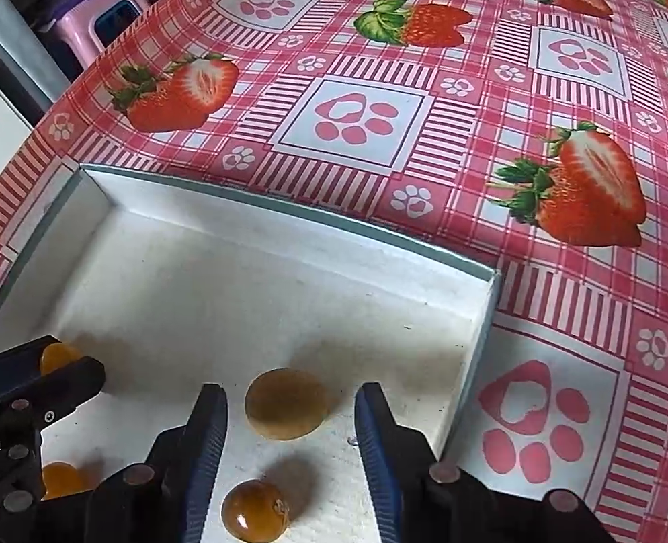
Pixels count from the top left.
So how far away from us is the point at [382, 19] in this picture? I need it in inches. Return JSON.
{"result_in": 10.7}
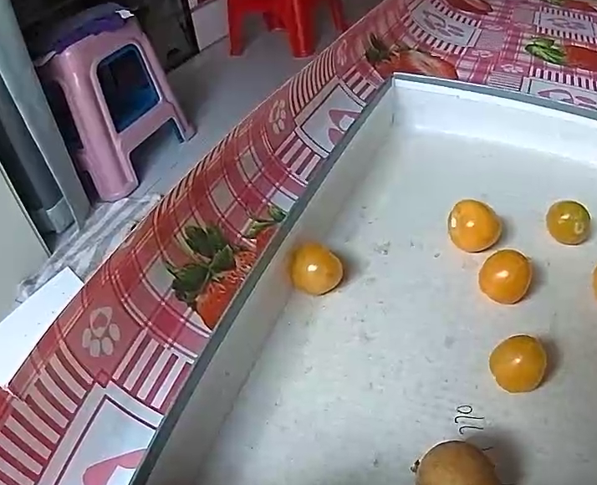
So how far away from us is the point at [295, 0] in this picture? I need it in inches. Return JSON.
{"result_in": 73.6}
